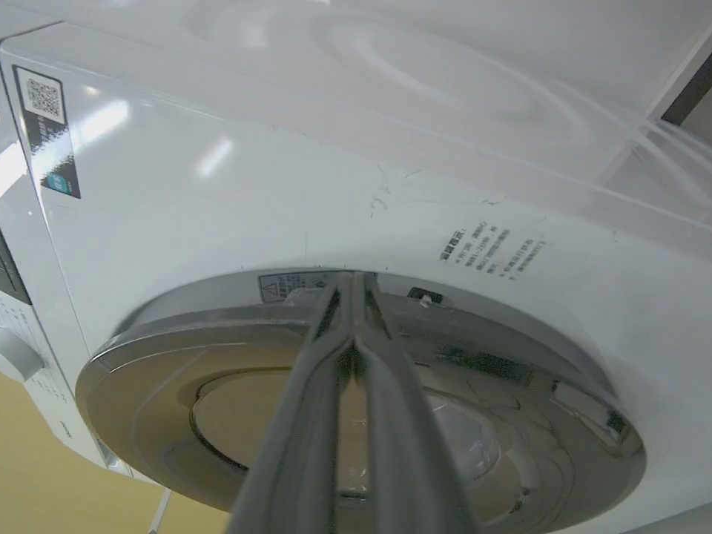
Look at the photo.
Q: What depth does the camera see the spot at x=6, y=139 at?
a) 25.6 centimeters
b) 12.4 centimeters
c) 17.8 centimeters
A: c) 17.8 centimeters
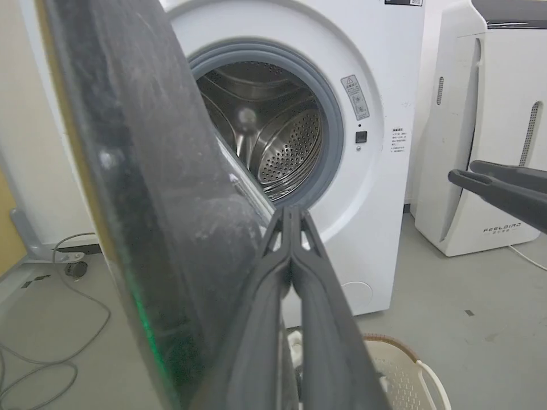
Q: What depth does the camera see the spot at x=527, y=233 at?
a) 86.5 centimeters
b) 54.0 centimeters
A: a) 86.5 centimeters
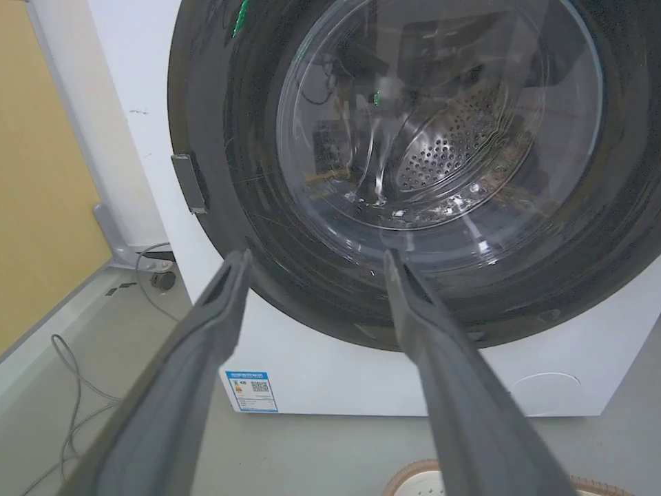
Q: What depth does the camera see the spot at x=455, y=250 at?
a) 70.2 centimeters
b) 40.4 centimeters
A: b) 40.4 centimeters
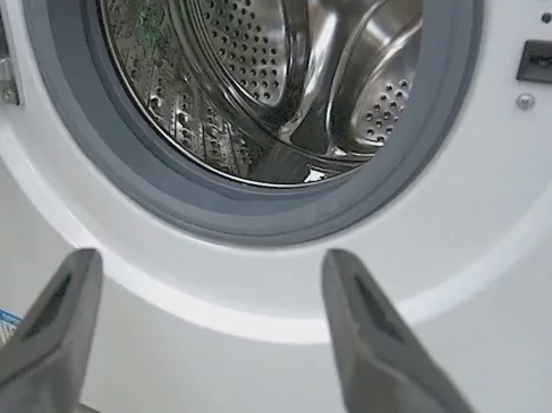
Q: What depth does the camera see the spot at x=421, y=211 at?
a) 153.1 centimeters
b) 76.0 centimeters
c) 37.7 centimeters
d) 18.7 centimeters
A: c) 37.7 centimeters
